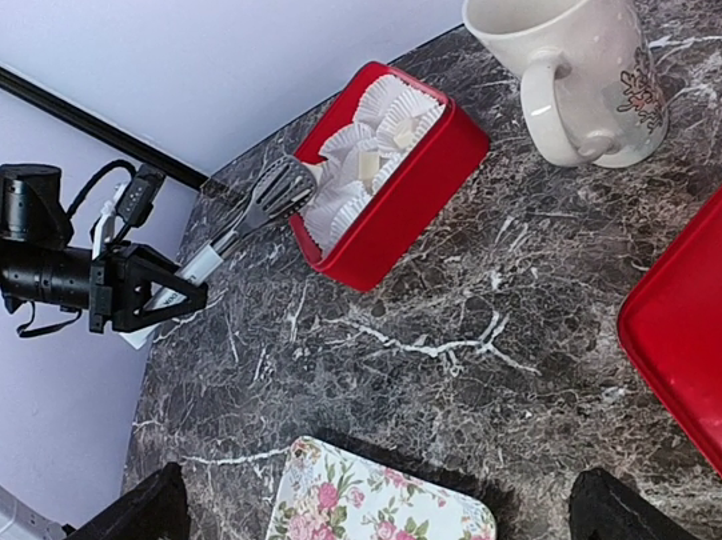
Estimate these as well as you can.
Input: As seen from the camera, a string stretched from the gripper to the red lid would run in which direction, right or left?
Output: Right.
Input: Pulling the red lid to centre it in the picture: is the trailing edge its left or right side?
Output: Right.
